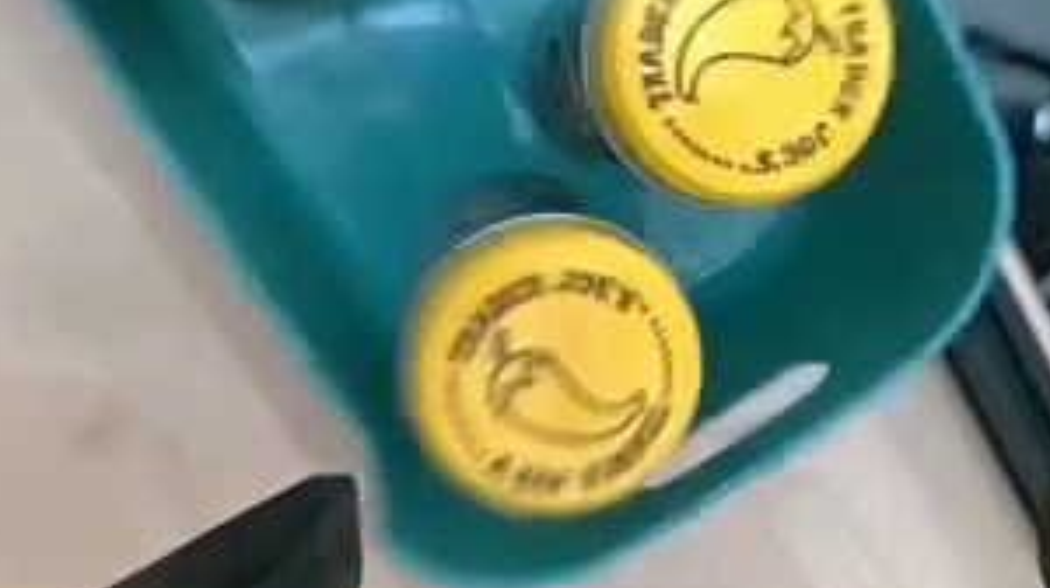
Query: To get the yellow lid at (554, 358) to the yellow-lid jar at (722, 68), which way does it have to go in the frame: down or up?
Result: Up.
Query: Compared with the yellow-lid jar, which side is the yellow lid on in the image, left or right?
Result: Left.
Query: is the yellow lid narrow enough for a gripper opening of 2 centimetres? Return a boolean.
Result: False
